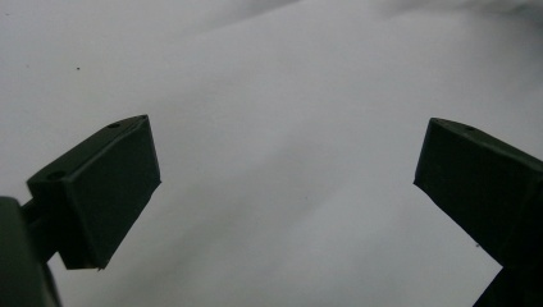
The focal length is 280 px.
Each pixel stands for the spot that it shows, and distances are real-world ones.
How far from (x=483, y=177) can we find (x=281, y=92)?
14.4cm

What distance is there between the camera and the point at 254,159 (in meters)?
0.170

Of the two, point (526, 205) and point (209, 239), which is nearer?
point (526, 205)

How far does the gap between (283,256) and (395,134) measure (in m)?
0.117

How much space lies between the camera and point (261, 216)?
0.510 feet

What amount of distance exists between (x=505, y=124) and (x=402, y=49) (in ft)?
0.333

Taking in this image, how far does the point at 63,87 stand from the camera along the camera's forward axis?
0.557 ft

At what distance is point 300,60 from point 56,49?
0.168 m

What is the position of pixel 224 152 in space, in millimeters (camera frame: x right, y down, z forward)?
(-28, 0, 169)

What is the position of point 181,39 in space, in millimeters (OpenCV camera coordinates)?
(-66, -85, 204)

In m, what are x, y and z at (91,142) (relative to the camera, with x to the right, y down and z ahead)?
(-0.047, -0.003, 0.072)

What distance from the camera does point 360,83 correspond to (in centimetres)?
21.4

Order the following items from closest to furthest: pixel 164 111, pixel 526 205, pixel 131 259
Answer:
pixel 526 205, pixel 131 259, pixel 164 111

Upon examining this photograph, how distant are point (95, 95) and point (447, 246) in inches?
9.24

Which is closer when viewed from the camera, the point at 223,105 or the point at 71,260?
the point at 71,260

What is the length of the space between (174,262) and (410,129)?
178mm

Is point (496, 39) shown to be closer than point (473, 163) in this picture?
No

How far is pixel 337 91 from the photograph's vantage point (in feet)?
0.678

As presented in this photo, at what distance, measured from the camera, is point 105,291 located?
127mm

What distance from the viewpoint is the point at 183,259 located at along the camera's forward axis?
139 millimetres

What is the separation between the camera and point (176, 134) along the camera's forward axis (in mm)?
169

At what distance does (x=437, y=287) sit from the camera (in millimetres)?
154

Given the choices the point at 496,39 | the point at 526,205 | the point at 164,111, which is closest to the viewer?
the point at 526,205
